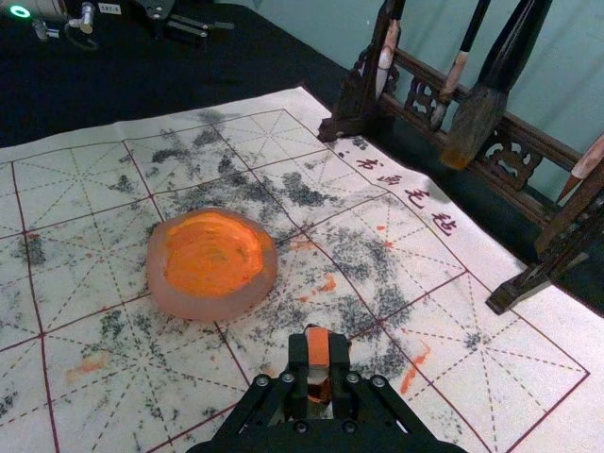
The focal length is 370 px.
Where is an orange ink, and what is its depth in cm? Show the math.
Position in the image: (214, 254)
Edge pixels: (168, 252), (262, 256)
Span in pixels = √((262 − 168)² + (256 − 252)²) = 94 px
True span ≈ 6.8 cm
Distance = focal length × true span / span in pixels = 370 × 6.8 / 94 = 26.8 cm
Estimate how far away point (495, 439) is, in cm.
21.1
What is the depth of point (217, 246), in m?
0.279
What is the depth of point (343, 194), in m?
0.359
